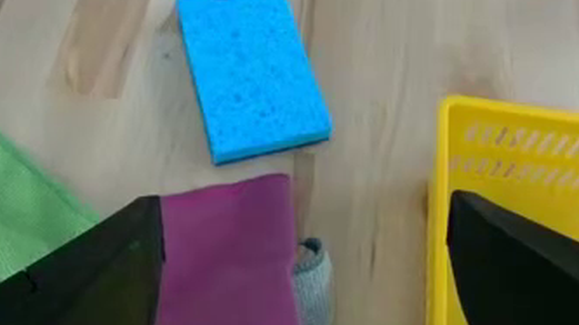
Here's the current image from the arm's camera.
Locate the magenta cloth and estimate the distance from the camera (m).

column 223, row 308, 0.207 metres

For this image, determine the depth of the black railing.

I can't spot any black railing.

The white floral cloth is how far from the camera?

This image doesn't seem to have a white floral cloth in it.

